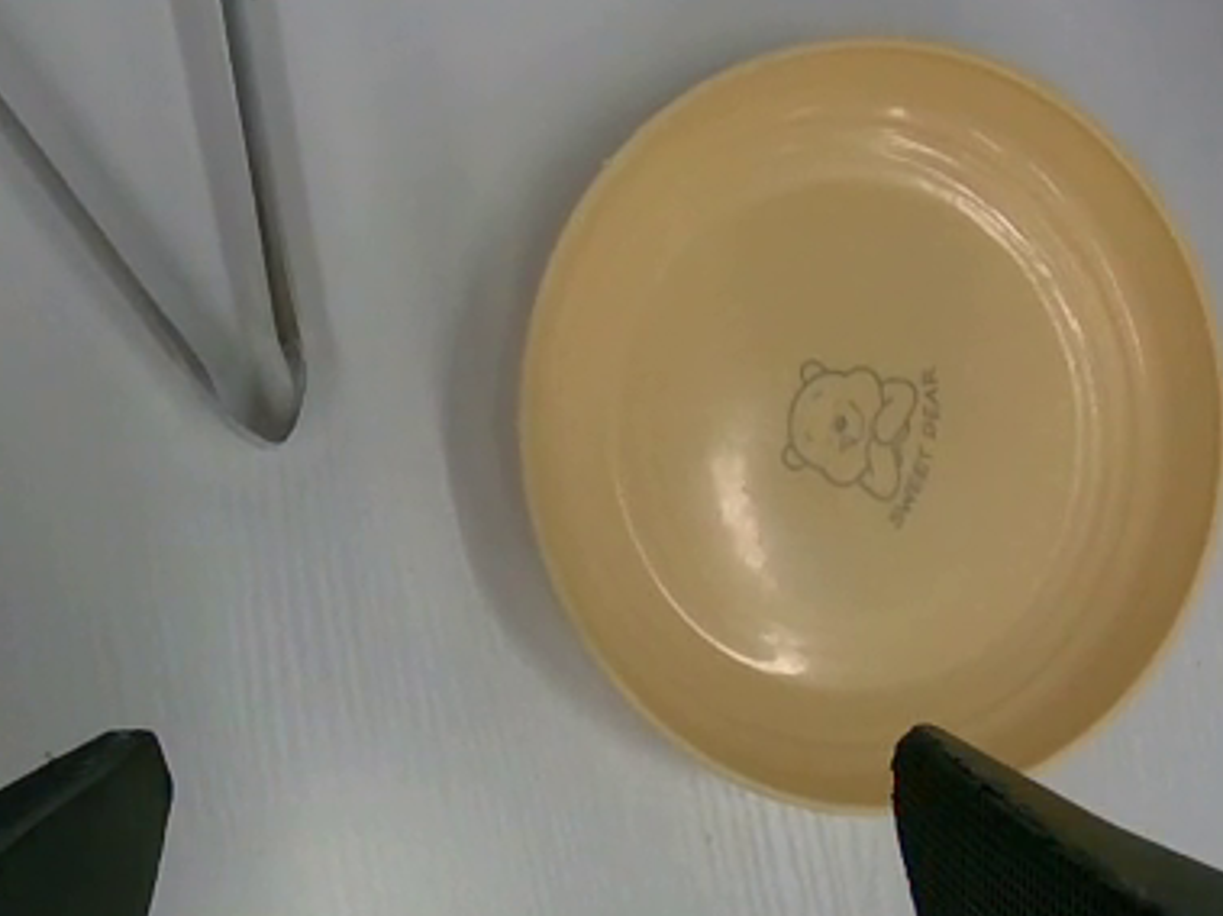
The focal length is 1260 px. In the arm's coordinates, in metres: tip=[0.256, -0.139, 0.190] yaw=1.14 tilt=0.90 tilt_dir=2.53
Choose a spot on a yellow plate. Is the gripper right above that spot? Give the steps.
Yellow plate: pixel (876, 395)
Where the gripper would land: (371, 682)
Offset right in the picture ≈ 0.137 m
Offset up in the picture ≈ 0.077 m
Picture right, in the arm's axes = (cos(yaw), sin(yaw)) = (cos(1.14), sin(1.14)) = (0.418, 0.909)
Picture up, in the arm's axes = (-sin(yaw), cos(yaw)) = (-0.909, 0.418)
Move = offset right × picture right + offset up × picture up = 0.137 × (0.418, 0.909) + 0.077 × (-0.909, 0.418) = (-0.013, 0.157) m
Target = tip + move = (0.256, -0.139) + (-0.013, 0.157) = (0.243, 0.018) m
Distance to move = √((-0.013)² + 0.157²) = 0.158 m
Lined up (within 0.02 m)? 0.158 ≥ 0.02, so no
